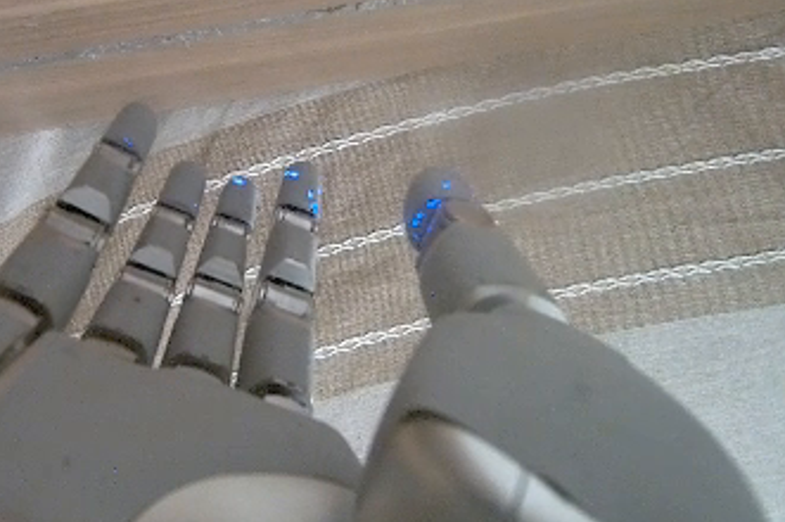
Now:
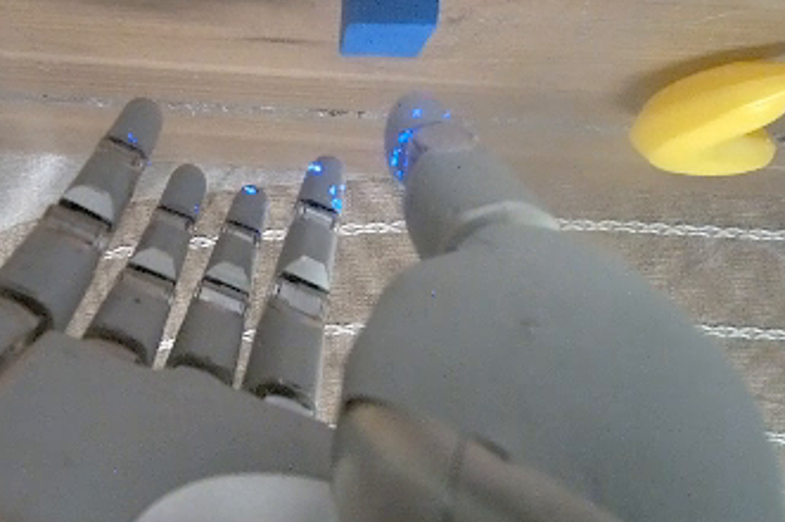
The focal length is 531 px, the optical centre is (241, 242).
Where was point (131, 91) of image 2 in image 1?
[122, 33]
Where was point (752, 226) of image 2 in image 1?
[762, 46]
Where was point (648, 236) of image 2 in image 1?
[657, 79]
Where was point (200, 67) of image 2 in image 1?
out of view
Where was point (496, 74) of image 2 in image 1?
out of view
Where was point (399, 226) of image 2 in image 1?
[405, 125]
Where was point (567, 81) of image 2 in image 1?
out of view
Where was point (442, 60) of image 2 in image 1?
out of view
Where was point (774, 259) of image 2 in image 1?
out of view
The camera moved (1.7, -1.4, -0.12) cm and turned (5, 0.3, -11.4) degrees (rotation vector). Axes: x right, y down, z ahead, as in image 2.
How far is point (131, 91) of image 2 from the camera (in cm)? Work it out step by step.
Match in image 1: (122, 33)
Lens distortion: small, but non-square pixels can throw off triangulation
Depth ≈ 32.6 cm
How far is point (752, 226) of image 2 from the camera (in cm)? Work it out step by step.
Match in image 1: (762, 46)
Lens distortion: small, but non-square pixels can throw off triangulation
Depth ≈ 59.4 cm
